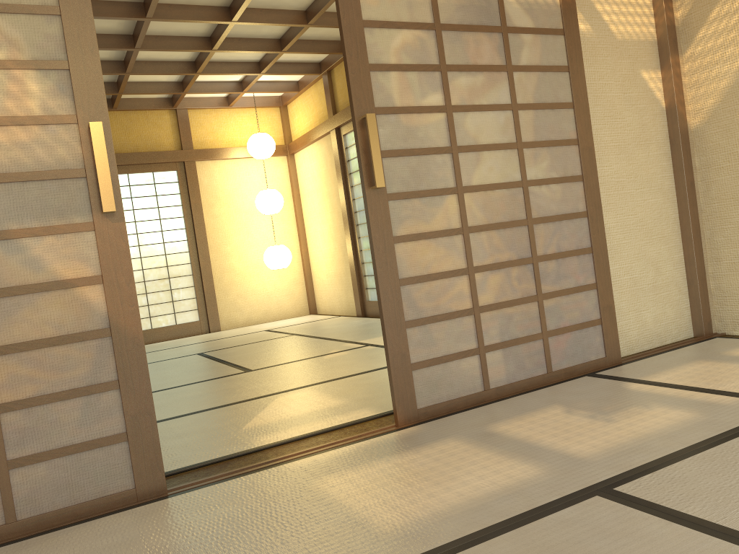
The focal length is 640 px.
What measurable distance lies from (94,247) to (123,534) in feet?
3.03

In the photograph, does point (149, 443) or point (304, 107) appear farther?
point (304, 107)

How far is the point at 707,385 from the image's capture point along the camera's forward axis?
2.60 m

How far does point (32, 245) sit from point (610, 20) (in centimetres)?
304

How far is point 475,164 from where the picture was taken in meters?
2.89

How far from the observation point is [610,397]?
263 cm

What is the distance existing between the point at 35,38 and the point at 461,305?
1.90m

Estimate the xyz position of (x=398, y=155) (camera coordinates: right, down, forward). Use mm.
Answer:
(120, -512, 2695)

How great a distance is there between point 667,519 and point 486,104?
6.41 feet

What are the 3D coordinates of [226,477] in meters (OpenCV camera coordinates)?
(-0.52, 0.72, 2.31)

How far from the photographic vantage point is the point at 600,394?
269 centimetres

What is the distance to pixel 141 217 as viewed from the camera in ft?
26.1

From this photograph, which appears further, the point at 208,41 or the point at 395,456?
the point at 208,41

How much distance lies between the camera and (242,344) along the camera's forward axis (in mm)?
6411

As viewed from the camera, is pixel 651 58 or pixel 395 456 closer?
pixel 395 456

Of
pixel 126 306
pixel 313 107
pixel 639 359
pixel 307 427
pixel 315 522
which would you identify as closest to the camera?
pixel 315 522

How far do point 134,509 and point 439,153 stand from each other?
182 cm

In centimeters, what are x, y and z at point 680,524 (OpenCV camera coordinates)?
(73, 58, 149)

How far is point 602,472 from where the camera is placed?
186 centimetres

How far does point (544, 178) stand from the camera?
10.1ft

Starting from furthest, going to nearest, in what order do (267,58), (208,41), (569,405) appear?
(267,58), (208,41), (569,405)

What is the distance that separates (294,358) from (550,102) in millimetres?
2778

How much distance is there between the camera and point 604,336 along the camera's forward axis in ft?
10.5
